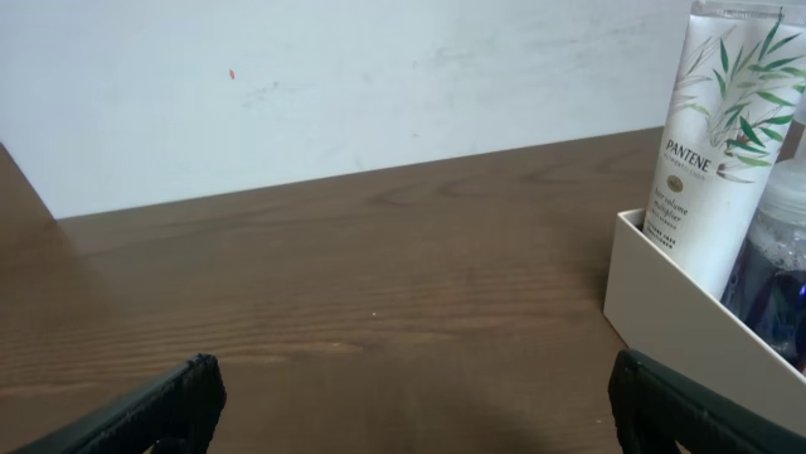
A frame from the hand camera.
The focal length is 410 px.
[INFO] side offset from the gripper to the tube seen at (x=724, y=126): Right by 15.1 centimeters.
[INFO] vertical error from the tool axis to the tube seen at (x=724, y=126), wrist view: Up by 3.1 centimeters.
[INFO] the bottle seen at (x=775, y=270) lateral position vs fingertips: Right by 19.4 centimeters.
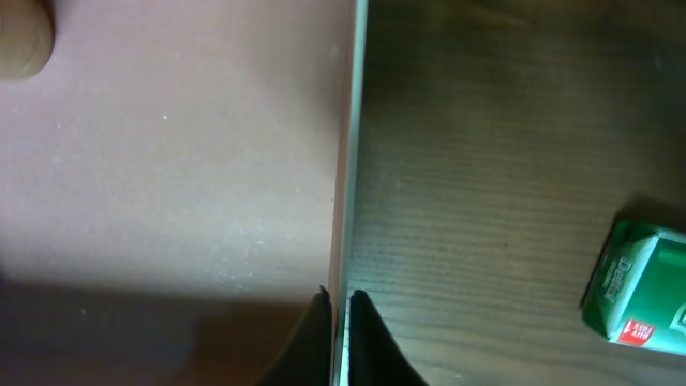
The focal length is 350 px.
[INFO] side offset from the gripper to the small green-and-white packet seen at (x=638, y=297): Right by 13.2 centimeters.
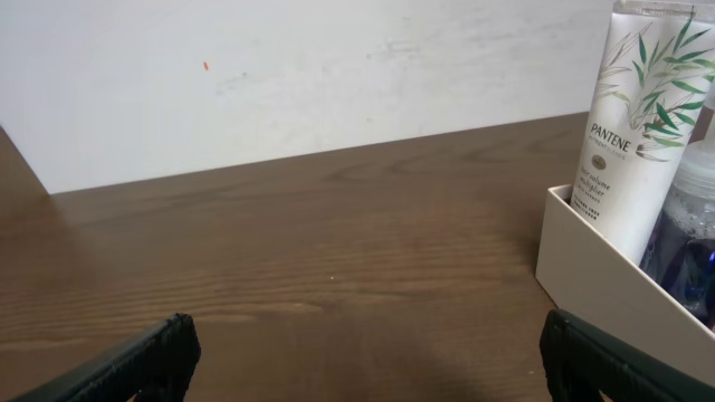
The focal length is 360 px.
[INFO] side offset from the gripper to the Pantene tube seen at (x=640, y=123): Right by 15.1 centimeters.
